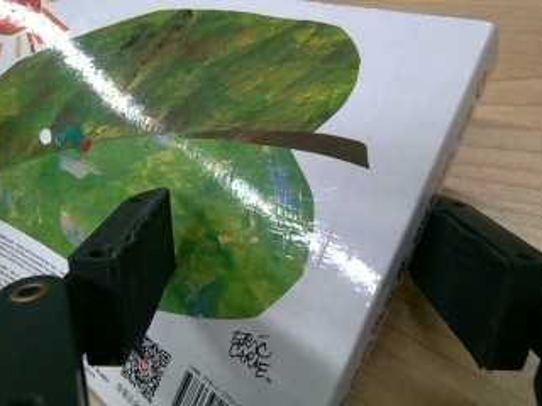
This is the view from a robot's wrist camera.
Query: what depth is point (x=34, y=247) at
(Unit: mm) Just the number.
Result: 122
Query: With point (x=283, y=279) as zero, what's the depth of point (x=219, y=44) in mm? Just the number.
Result: 20
Query: I want the one farther from the camera, point (x=126, y=317) or point (x=464, y=60).
Result: point (x=464, y=60)
